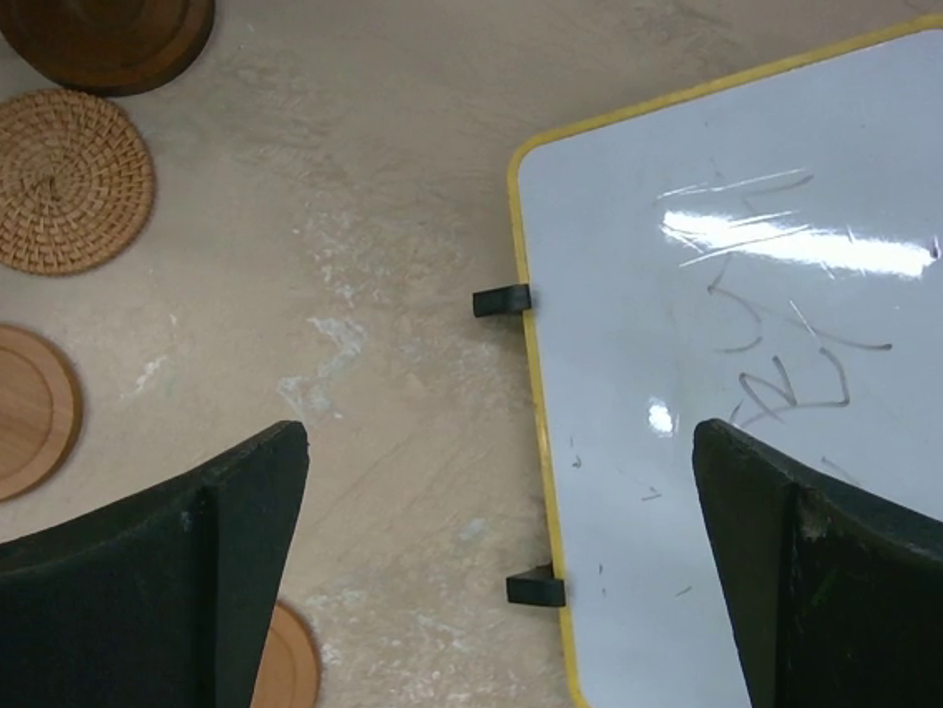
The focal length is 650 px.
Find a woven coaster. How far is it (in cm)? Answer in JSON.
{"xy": [55, 162], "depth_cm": 33.7}
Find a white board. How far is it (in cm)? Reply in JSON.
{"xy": [767, 255], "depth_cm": 28.8}
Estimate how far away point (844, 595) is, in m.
0.084
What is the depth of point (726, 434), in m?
0.130
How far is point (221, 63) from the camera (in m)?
0.358
